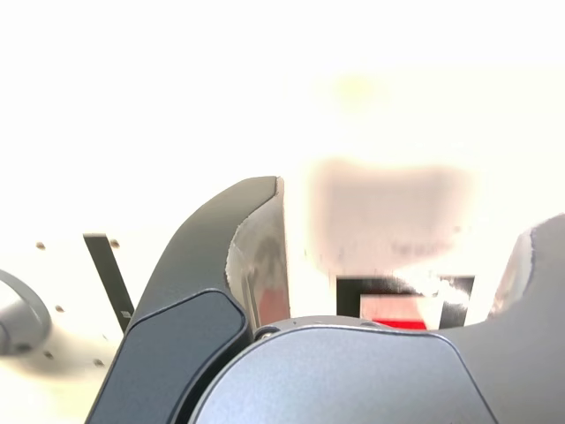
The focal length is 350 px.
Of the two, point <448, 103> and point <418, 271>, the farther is point <418, 271>.
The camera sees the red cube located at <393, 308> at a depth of 26.4 cm.
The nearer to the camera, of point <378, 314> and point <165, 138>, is point <165, 138>.
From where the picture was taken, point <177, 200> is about 24.0 cm away.
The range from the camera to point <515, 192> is 21.2 cm.
